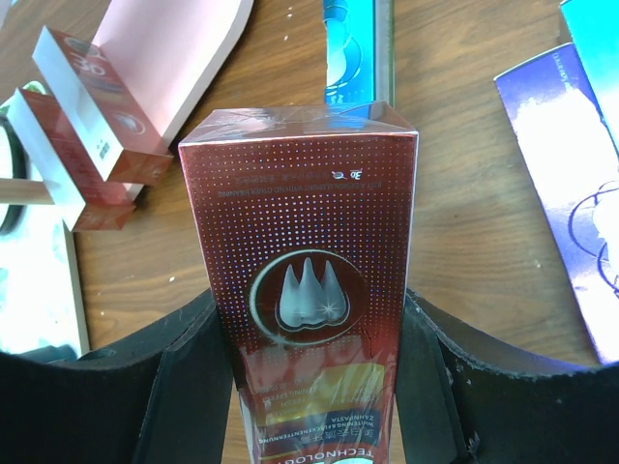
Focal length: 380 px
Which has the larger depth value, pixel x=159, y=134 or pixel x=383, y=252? Pixel x=159, y=134.
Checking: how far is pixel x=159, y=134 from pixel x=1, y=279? Approx. 0.478 m.
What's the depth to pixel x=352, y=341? Approx. 0.115 m.
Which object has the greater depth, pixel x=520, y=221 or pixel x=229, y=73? Pixel x=229, y=73.
